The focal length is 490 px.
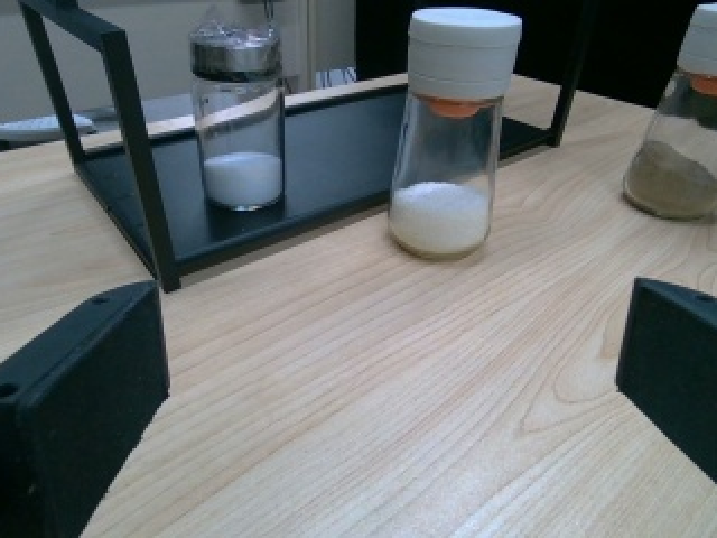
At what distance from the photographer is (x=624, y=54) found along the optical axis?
84.0 centimetres

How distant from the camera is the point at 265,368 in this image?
0.813 ft

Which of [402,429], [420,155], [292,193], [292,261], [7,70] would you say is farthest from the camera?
[7,70]

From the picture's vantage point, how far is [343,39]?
1882 millimetres

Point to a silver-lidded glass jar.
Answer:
[238, 117]

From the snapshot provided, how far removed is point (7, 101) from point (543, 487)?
5.569ft

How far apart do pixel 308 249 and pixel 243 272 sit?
0.050 metres

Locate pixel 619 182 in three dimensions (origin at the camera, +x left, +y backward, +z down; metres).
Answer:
(-0.244, -0.462, -0.081)

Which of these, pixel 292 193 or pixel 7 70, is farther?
pixel 7 70

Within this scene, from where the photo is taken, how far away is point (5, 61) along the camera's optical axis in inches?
51.58

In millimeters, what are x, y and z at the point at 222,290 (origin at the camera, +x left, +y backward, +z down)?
(85, -301, 13)

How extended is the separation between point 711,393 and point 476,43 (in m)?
0.209

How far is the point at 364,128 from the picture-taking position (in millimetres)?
529

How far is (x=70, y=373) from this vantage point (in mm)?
63

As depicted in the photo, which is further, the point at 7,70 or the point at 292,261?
the point at 7,70

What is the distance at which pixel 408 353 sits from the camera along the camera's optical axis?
262 mm

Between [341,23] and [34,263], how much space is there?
1.800 meters

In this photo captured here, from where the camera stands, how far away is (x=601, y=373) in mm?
257
